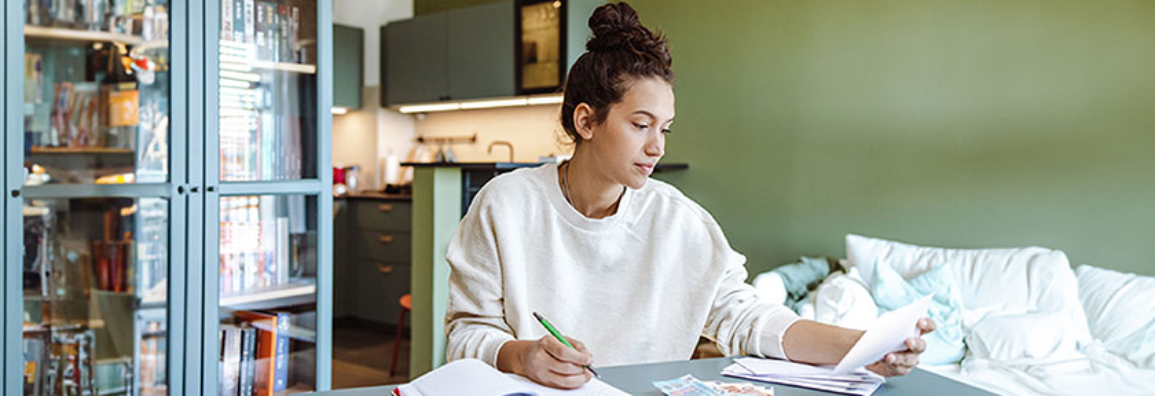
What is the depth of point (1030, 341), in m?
2.73
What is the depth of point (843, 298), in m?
2.89
